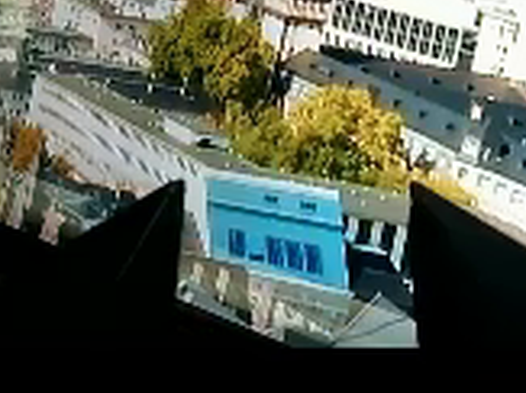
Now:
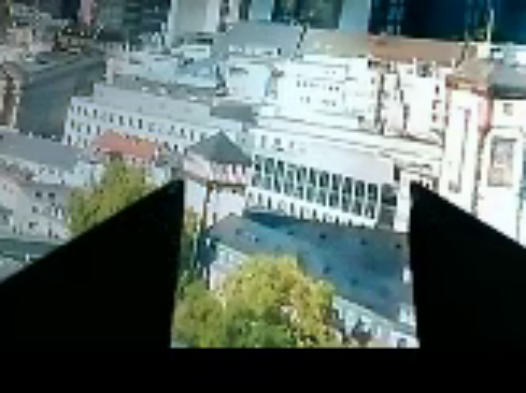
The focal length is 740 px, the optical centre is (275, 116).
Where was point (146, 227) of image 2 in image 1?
on the gripper
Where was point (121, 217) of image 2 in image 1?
on the gripper
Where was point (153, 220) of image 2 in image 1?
on the gripper
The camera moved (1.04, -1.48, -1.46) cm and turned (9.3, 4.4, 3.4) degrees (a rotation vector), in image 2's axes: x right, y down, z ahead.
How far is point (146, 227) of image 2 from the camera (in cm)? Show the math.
Match in image 1: it moves with the camera, so can't triangulate
Depth by eye ~ 13.9 cm
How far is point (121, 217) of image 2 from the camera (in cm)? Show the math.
Match in image 1: it moves with the camera, so can't triangulate
Depth by eye ~ 14.2 cm
